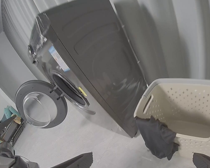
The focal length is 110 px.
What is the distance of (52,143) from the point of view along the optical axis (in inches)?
49.90

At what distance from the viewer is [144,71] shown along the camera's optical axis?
87.0 centimetres

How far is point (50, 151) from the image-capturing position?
45.84 inches

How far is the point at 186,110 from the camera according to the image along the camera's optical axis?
0.48 meters

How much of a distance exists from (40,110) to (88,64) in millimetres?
717

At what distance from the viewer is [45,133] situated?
5.182ft

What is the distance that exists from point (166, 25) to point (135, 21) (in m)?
0.22

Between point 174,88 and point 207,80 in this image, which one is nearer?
point 207,80

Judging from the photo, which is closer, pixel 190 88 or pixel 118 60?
pixel 190 88

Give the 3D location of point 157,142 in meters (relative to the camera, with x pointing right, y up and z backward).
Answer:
(0.192, -0.225, -0.338)

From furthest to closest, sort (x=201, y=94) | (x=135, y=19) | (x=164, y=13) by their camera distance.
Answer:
1. (x=135, y=19)
2. (x=164, y=13)
3. (x=201, y=94)

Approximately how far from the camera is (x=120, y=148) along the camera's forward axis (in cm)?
70.0

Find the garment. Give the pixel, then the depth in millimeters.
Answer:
[156, 137], 326 millimeters

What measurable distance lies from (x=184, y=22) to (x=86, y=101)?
74.3 centimetres

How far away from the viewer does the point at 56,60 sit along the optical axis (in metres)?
0.46

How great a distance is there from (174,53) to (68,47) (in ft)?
2.15

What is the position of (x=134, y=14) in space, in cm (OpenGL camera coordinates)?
(16.8, 47.8, -66.9)

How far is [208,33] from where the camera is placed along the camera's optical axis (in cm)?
40.8
